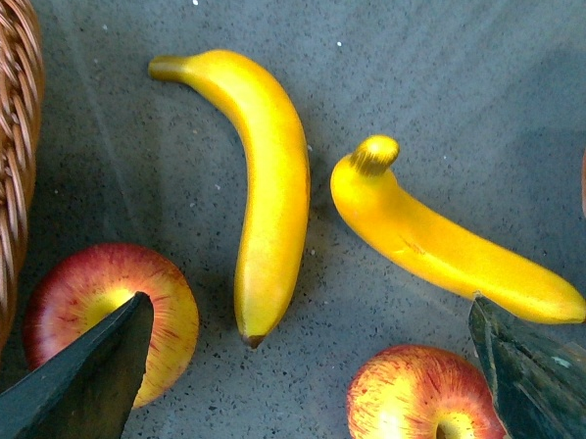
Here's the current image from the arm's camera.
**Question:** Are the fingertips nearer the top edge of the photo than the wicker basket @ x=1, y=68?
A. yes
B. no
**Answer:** B. no

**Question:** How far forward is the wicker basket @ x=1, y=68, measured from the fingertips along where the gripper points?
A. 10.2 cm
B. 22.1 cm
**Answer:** A. 10.2 cm

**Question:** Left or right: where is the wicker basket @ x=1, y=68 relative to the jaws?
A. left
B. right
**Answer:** A. left

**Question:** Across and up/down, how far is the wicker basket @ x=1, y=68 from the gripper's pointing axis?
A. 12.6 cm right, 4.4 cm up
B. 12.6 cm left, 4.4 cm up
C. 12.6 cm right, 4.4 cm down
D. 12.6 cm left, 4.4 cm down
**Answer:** B. 12.6 cm left, 4.4 cm up

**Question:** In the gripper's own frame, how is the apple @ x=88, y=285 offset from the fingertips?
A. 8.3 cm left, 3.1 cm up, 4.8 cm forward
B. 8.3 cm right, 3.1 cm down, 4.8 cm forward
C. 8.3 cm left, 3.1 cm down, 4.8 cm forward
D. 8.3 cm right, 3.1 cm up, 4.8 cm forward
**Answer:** C. 8.3 cm left, 3.1 cm down, 4.8 cm forward

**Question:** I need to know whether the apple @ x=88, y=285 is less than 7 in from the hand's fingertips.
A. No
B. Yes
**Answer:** B. Yes

